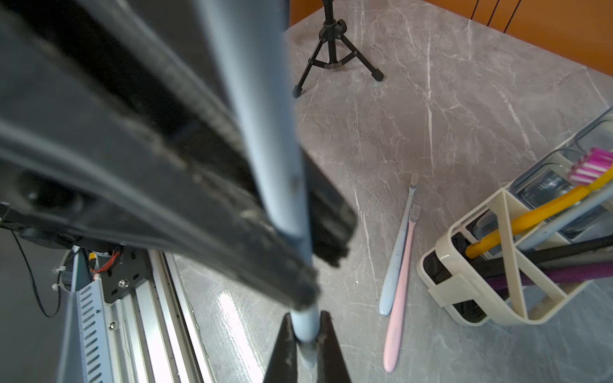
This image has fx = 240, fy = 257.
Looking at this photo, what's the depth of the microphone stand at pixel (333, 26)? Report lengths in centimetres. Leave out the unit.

40.5

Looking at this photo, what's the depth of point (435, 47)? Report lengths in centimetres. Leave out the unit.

46.6

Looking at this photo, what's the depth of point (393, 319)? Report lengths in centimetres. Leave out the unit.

26.9

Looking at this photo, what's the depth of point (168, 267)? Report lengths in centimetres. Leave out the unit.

36.2

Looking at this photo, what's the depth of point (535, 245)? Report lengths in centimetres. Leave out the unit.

19.6

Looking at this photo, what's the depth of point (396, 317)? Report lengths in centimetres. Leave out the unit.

27.1

